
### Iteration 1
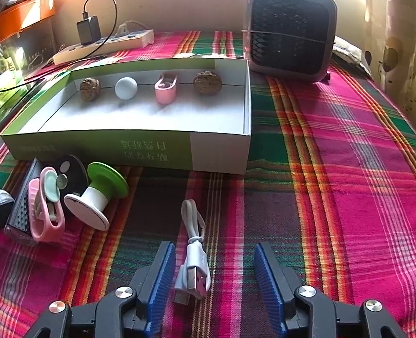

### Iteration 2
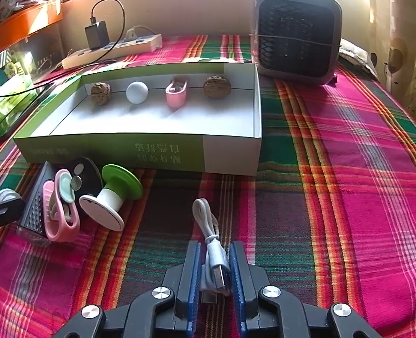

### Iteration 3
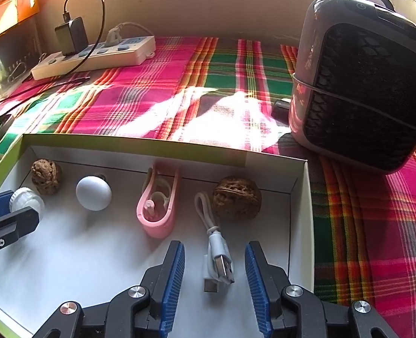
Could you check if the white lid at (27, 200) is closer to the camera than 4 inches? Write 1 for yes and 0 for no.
0

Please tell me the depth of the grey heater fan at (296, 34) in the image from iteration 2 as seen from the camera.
9.2 inches or so.

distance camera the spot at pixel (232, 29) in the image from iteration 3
Depth: 15.5 inches.

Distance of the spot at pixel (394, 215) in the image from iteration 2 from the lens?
Depth: 5.2 inches.

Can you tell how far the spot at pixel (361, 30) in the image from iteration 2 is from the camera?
The spot at pixel (361, 30) in the image from iteration 2 sits about 17.3 inches away.

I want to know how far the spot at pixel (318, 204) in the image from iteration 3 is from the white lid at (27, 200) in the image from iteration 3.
It's about 8.5 inches.

